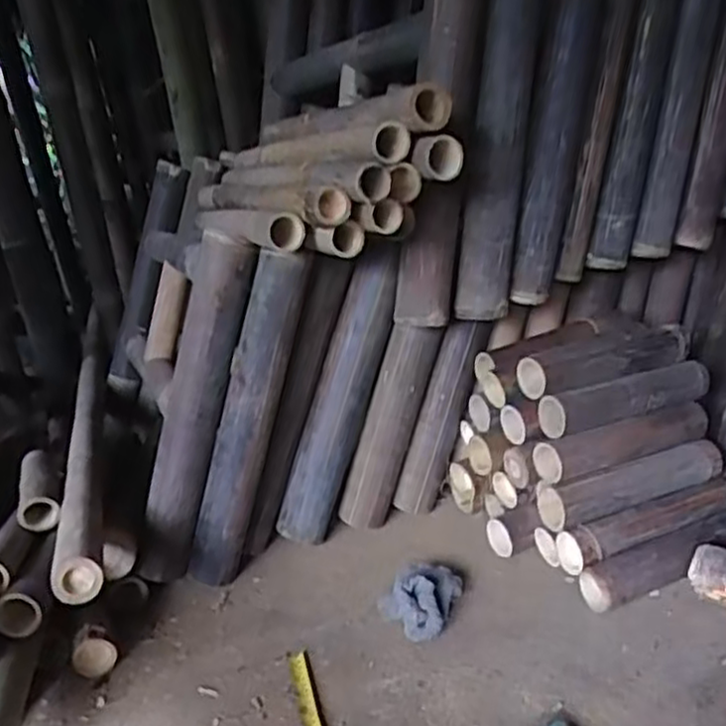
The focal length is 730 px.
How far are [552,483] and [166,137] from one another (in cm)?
155.0

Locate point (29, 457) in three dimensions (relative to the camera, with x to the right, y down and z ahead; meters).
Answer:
(-0.509, 0.144, 1.120)

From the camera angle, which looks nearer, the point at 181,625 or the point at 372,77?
the point at 181,625

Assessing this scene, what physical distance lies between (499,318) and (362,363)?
212 mm

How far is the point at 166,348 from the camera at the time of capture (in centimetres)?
128.0

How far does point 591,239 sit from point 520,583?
499 millimetres

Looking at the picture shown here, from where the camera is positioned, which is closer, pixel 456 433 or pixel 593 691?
pixel 593 691

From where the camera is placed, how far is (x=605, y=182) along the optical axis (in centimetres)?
106.3

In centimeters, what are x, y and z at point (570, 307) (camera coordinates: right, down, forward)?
(31.9, -8.4, 112.5)

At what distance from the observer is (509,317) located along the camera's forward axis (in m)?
1.057

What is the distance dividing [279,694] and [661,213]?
860 mm

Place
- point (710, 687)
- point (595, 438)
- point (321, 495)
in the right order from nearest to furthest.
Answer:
point (710, 687) < point (595, 438) < point (321, 495)

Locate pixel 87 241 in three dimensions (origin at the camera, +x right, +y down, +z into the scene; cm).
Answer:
(-72.5, -32.0, 193.3)

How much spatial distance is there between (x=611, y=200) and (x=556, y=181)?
0.092m

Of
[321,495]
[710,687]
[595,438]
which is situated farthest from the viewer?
[321,495]

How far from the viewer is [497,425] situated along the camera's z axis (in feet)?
3.413

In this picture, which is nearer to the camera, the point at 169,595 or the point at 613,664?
the point at 613,664

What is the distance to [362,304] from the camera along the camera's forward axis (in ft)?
3.467

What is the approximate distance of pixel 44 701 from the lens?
2.902 feet

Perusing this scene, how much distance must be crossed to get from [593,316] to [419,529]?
0.426 meters

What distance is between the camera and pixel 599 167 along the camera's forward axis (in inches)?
42.30

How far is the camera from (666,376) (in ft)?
3.369

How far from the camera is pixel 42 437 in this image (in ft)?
5.212
